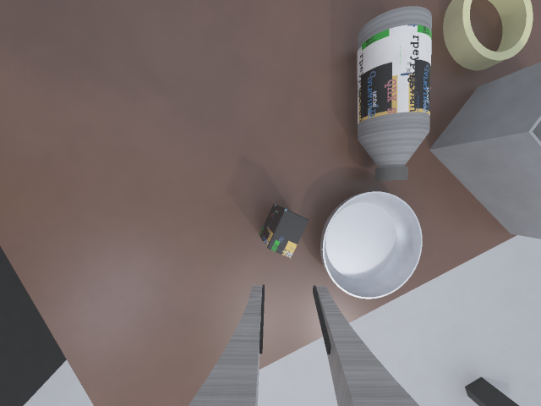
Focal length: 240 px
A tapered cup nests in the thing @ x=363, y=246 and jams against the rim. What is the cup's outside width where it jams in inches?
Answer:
4
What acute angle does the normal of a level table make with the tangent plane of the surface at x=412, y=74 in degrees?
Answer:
84
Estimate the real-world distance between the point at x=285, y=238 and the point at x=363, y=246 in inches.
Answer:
5
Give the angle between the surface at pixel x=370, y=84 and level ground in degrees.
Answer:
70
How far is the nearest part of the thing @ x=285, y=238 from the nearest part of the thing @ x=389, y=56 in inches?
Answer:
3
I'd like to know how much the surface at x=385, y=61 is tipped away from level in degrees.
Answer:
45
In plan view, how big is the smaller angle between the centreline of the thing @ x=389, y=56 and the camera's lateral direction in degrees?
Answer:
88
